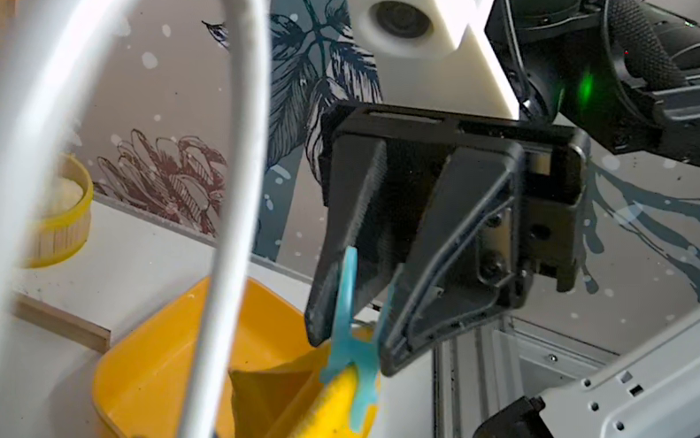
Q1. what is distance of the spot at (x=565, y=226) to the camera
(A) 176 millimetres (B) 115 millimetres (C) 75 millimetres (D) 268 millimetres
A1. D

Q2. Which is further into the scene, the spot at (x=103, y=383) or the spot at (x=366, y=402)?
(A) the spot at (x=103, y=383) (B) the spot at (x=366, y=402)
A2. A

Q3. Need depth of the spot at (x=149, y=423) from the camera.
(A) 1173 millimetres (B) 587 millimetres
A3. B

